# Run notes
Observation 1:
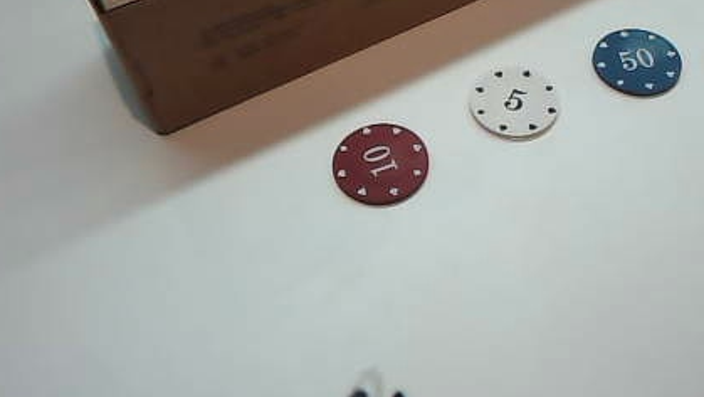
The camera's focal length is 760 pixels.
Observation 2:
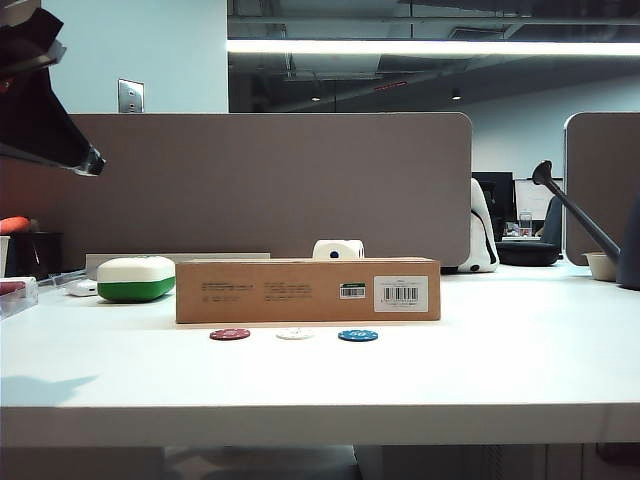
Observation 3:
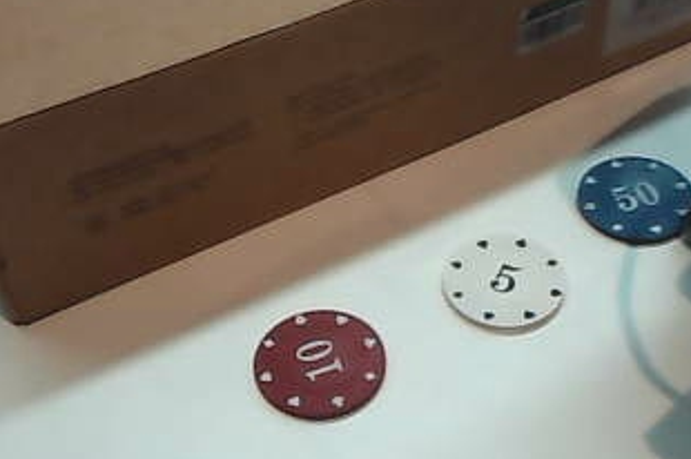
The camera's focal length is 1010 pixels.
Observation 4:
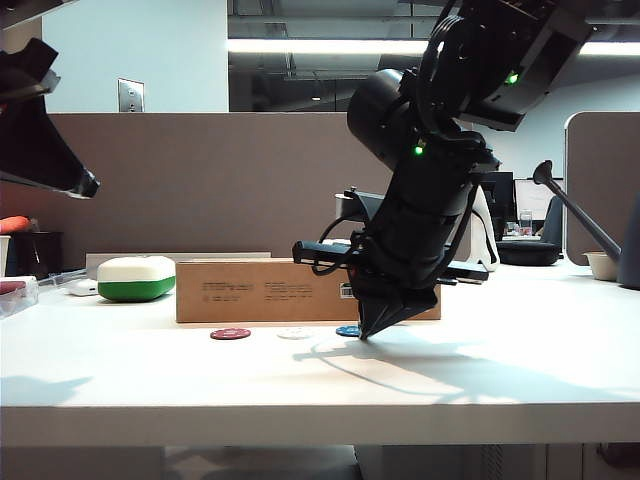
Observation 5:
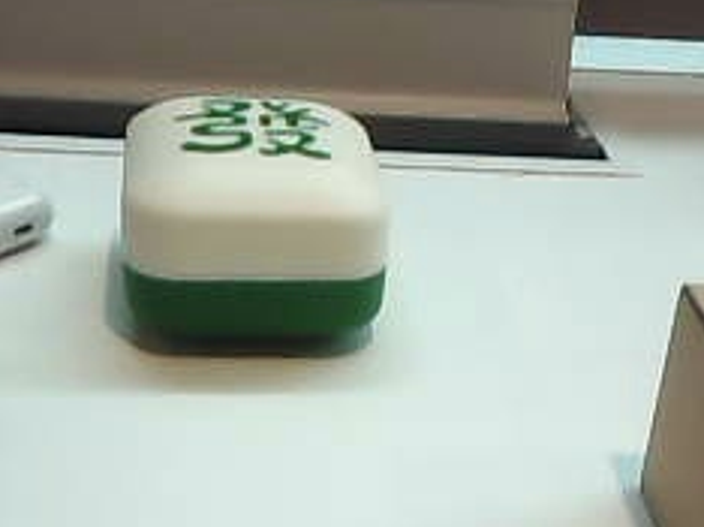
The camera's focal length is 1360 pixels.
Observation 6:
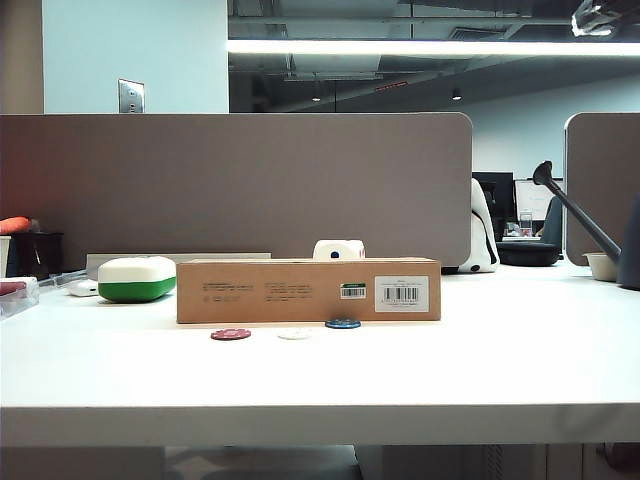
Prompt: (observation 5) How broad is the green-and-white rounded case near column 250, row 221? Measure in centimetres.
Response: about 8.2 cm

